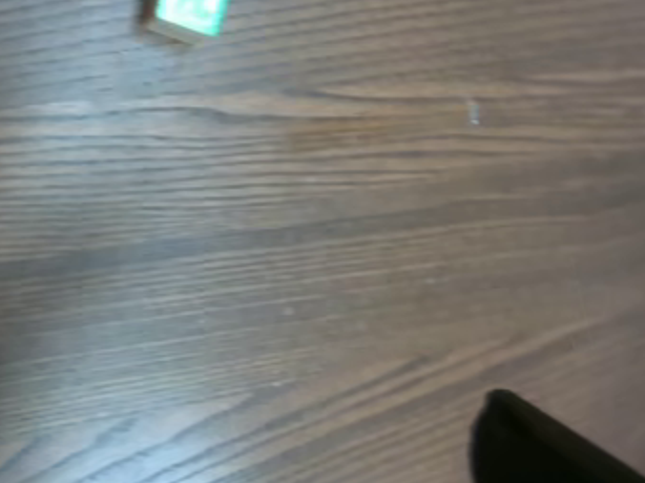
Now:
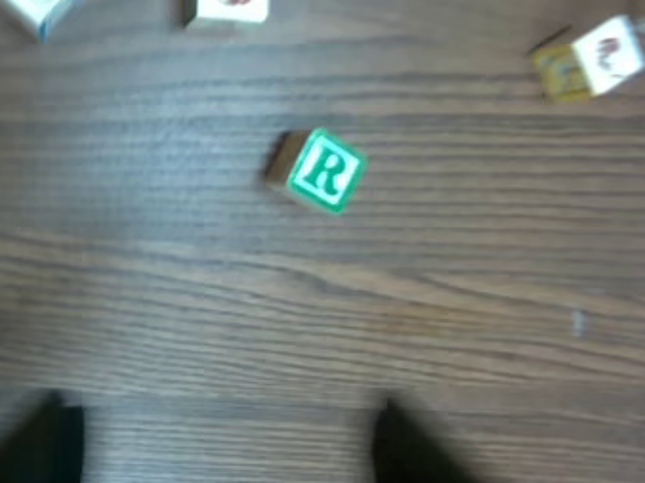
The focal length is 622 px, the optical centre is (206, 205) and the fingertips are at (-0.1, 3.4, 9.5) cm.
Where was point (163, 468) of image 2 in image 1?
[108, 317]
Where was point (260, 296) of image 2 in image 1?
[164, 138]
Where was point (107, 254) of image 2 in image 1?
[4, 124]
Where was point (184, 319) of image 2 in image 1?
[95, 173]
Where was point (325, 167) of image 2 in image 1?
out of view
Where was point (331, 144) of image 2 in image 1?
out of view
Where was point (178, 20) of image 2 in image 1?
out of view
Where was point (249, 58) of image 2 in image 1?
out of view
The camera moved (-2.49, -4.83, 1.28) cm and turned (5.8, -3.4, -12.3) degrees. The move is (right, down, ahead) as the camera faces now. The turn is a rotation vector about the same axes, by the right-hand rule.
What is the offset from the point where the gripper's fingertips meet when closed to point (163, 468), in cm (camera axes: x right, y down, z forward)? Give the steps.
In image 1: (108, 317)
Lens distortion: small
With the camera's turn undone = (108, 317) rotated by (-5.8, 3.4, 12.3) degrees = (115, 362)
Parallax in y = 362 − 468 = -106 px
Pixels from centre = 362 − 205 = 157 px
Depth = (focal length × move down − pixels from centre × move ahead) / parallax = (622 × (-4.83) − 157 × 1.28) / (-106) = (-3004.26 − 200.96) / (-106) = -3205.22 / (-106) = 30.2 cm
Right of the camera = (x − centre x) × depth / focal length = (163 − 206) × 30.2 / 622 = -2.1 cm
Down from the camera = (y − centre y) × depth / focal length = (468 − 205) × 30.2 / 622 = 12.8 cm
From the fingertips = (right, down, depth) − fingertips = (-2.1, 12.8, 30.2) − (-0.1, 3.4, 9.5) = (-2.0, 9.4, 20.7) cm
Between the fingers? no
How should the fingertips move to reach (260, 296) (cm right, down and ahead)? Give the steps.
In image 1: (164, 138)
Lens distortion: small
With the camera's turn undone = (164, 138) rotated by (-5.8, 3.4, 12.3) degrees = (209, 197)
Parallax in y = 197 − 296 = -99 px
Pixels from centre = 197 − 205 = -8 px
Depth = (focal length × move down − pixels from centre × move ahead) / parallax = (622 × (-4.83) − (-8) × 1.28) / (-99) = (-3004.26 − (-10.24)) / (-99) = -2994.02 / (-99) = 30.2 cm
Right of the camera = (x − centre x) × depth / focal length = (260 − 206) × 30.2 / 622 = 2.6 cm
Down from the camera = (y − centre y) × depth / focal length = (296 − 205) × 30.2 / 622 = 4.4 cm
From the fingertips = (right, down, depth) − fingertips = (2.6, 4.4, 30.2) − (-0.1, 3.4, 9.5) = (2.7, 1.0, 20.7) cm
Between the fingers? no
